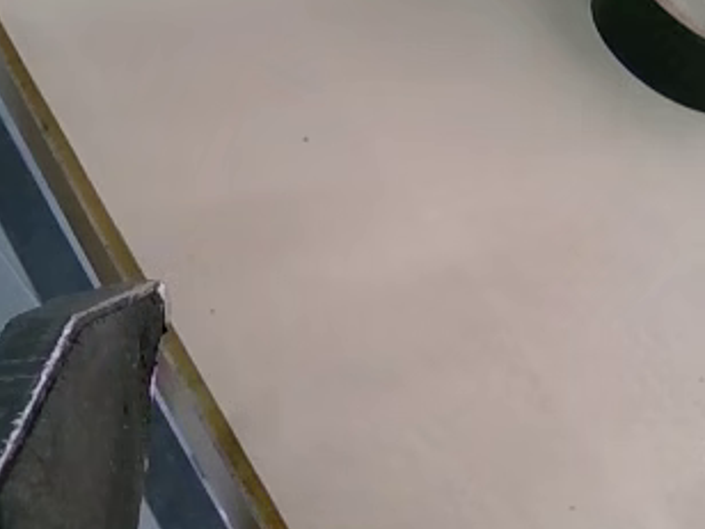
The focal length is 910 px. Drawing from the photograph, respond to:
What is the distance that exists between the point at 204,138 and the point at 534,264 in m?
0.066

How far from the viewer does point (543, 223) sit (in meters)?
0.178

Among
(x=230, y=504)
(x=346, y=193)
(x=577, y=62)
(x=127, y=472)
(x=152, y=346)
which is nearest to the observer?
(x=127, y=472)

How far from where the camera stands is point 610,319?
168mm

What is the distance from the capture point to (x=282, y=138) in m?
0.174

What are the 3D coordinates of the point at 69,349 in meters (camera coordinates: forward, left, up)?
(0.077, 0.024, -0.007)

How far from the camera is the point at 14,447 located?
0.210ft

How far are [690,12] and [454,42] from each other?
0.219 feet

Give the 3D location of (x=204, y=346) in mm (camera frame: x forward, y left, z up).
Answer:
(146, 24, -13)

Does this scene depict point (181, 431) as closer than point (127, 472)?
No

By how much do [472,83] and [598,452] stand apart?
3.33 inches

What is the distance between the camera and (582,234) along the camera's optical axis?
0.586ft

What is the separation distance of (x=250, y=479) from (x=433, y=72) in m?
0.099

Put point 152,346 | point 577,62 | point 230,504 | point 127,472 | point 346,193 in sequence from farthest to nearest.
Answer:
point 577,62, point 346,193, point 230,504, point 152,346, point 127,472

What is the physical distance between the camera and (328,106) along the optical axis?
181 millimetres

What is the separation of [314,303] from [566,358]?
47 millimetres

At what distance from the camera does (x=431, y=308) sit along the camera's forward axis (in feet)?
0.527

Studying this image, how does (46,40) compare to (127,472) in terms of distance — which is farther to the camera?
(46,40)

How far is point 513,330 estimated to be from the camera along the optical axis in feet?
0.531

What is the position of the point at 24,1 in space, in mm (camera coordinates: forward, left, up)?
(177, 63, 51)

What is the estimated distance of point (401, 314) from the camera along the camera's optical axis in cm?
15.8

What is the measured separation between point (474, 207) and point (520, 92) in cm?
3.6

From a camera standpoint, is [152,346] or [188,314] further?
[188,314]
